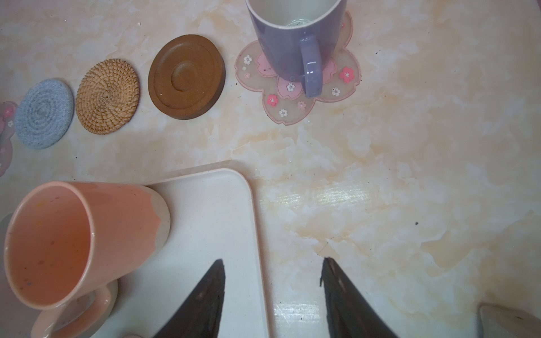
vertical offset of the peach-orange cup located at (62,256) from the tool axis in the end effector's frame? down by 0.066 metres
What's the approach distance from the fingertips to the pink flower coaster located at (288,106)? 0.174 metres
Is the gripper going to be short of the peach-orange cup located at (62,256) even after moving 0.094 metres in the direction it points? no
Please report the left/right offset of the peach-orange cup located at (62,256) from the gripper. left by 0.200 metres
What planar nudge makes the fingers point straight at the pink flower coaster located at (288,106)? right by 0.019 metres / up by 0.043 metres
